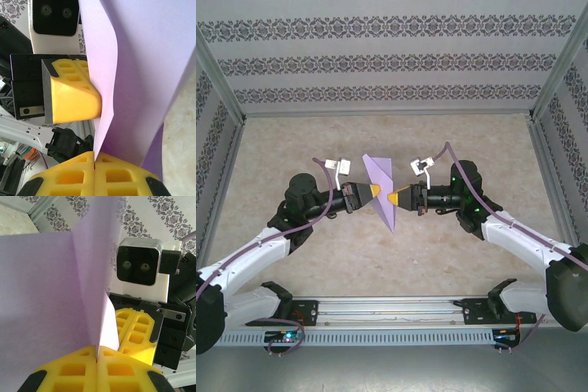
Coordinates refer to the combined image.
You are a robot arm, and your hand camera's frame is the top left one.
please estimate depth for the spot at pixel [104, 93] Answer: About 3.7 in.
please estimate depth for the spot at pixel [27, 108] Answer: About 6.4 in.
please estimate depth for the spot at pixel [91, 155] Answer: About 3.3 in.
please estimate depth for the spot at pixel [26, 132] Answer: About 16.6 in.
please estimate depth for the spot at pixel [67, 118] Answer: About 4.3 in.
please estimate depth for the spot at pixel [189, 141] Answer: About 12.3 in.
